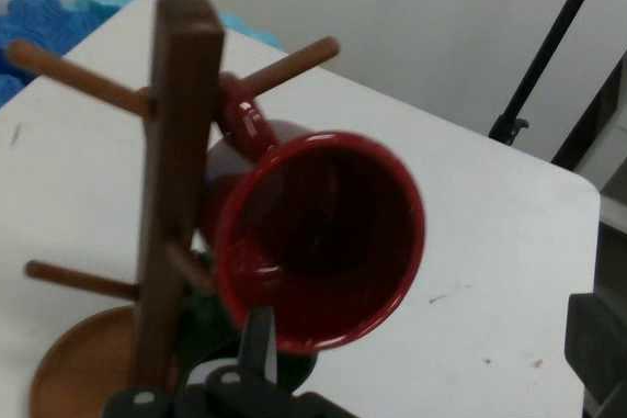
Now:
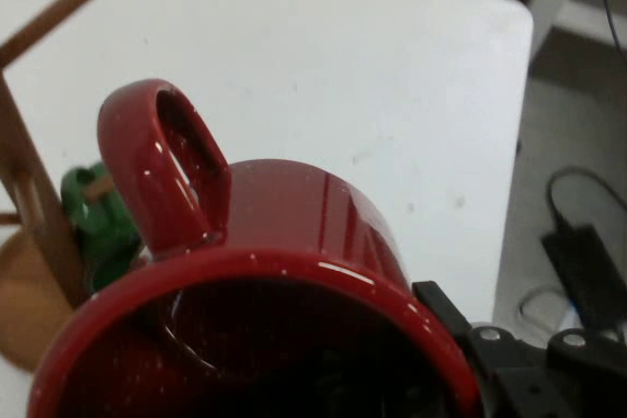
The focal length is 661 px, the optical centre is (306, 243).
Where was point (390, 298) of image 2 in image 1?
moved
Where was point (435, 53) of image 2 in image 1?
[509, 212]
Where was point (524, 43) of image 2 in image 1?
[593, 214]
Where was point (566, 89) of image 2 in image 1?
hidden
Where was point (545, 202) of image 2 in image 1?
hidden
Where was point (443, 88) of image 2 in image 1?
[517, 245]
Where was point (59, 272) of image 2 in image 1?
[140, 362]
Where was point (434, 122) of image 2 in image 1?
[509, 276]
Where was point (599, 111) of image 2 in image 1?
[612, 304]
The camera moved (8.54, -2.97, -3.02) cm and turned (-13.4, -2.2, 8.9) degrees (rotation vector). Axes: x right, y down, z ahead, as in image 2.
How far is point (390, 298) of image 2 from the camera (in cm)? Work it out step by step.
Match in image 1: it moved, so can't triangulate
Estimated depth: about 12.7 cm
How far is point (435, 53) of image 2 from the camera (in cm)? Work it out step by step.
Match in image 1: (509, 212)
Lens distortion: small
Without the rotation = (509, 212) rotated by (13.4, 2.2, -8.9) degrees = (527, 16)
Disparity in x = 527 - 435 = 92 px
Pixels from centre = 527 - 306 = 221 px
Depth = (focal length * move right - pixels from centre * move ahead) / disparity = (661 * 8.54 - 221 * (-3.02)) / 92 = (5644.94 - (-667.42)) / 92 = 6312.36 / 92 = 68.6 cm
